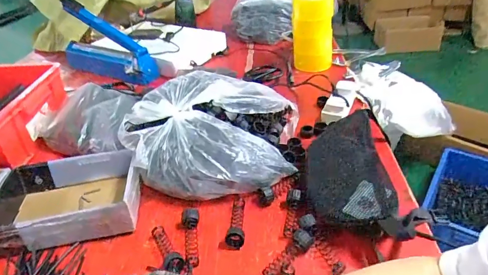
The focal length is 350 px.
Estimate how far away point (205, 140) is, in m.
0.712
